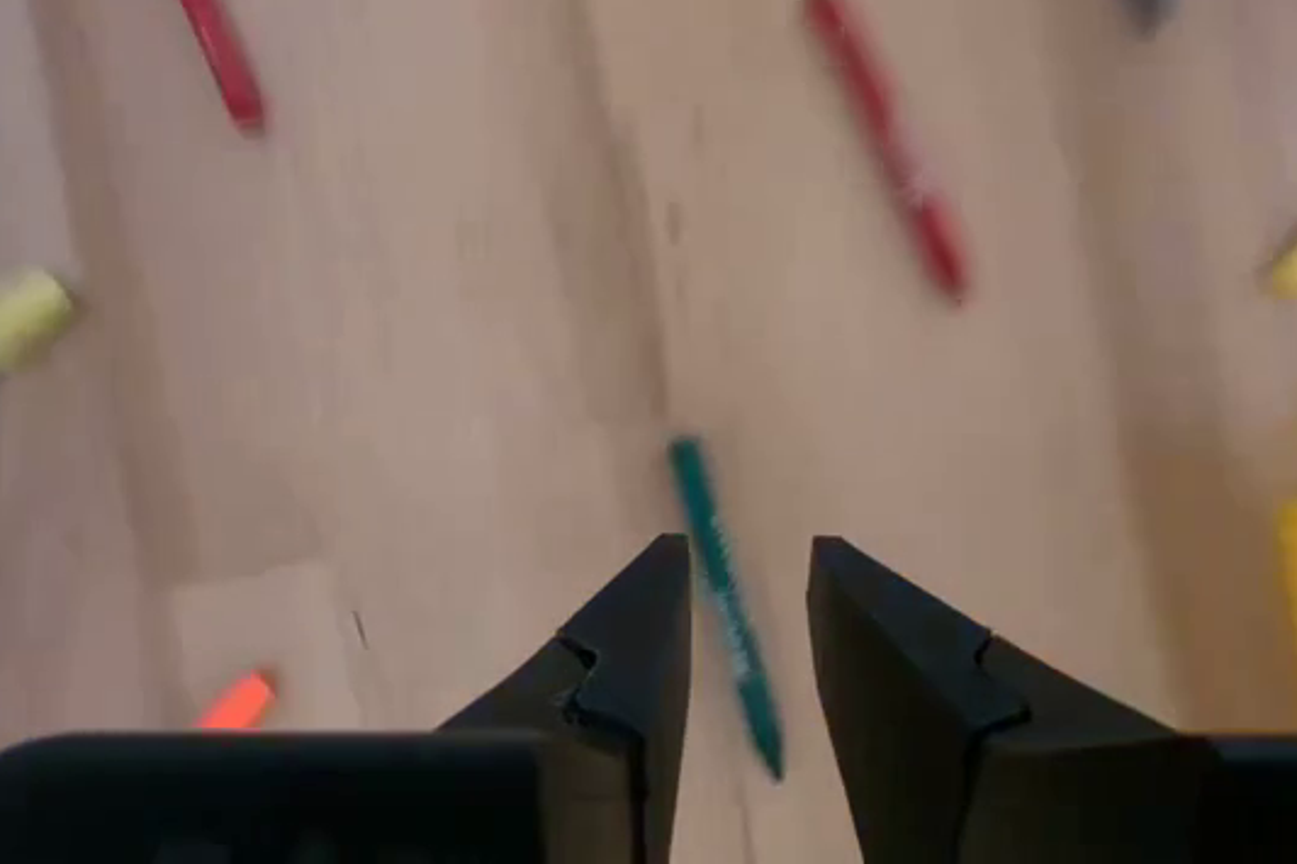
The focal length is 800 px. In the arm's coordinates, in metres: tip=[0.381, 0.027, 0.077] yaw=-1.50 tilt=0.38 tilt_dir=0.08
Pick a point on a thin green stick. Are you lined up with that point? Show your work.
Thin green stick: pixel (719, 599)
Going straight down, the gripper lands at: (730, 513)
Gap right in the image ~ -0.002 m
Gap up in the image ~ -0.021 m
Image right, in the arm's axes = (cos(yaw), sin(yaw)) = (cos(-1.50), sin(-1.50)) = (0.071, -0.997)
Image up, in the arm's axes = (-sin(yaw), cos(yaw)) = (0.997, 0.071)
Move = gap right * image right + gap up * image up = -0.002 * (0.071, -0.997) + (-0.021) * (0.997, 0.071) = (-0.021, 0.001) m
Target = tip + move = (0.381, 0.027) + (-0.021, 0.001) = (0.360, 0.028) m
Length of the move = sqrt((-0.021)**2 + 0.001**2) = 0.021 m
Lined up (within 0.02 m)? 0.021 >= 0.02, so no
